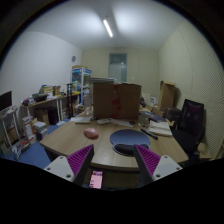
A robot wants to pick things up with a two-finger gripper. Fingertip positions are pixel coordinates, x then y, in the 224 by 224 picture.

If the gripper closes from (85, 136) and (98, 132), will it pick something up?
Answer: Yes

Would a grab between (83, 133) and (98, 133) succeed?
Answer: Yes

